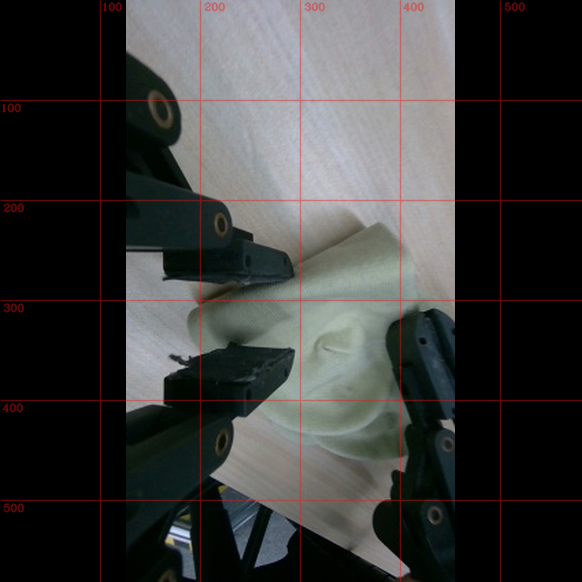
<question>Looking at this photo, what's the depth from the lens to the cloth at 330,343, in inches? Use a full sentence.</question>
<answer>The cloth at 330,343 is at a depth of 4.5 inches.</answer>
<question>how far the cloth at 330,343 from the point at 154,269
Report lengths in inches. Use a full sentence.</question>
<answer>The straight-line distance between the cloth at 330,343 and the point at 154,269 is 2.8 inches.</answer>
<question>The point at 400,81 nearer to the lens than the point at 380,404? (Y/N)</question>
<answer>Y</answer>
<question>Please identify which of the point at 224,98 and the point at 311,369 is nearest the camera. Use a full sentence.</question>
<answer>In the comparison between the point at 224,98 and the point at 311,369, the closer to the camera is the point at 224,98.</answer>
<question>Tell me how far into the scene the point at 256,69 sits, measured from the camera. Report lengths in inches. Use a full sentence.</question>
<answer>The point at 256,69 lies at roughly 3.6 inches from the camera.</answer>
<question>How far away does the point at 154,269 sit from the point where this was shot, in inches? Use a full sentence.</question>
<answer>Looking through the camera, the point at 154,269 is about 4.2 inches away.</answer>
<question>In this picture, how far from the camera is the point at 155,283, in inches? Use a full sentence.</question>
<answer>Looking through the camera, the point at 155,283 is about 4.3 inches away.</answer>
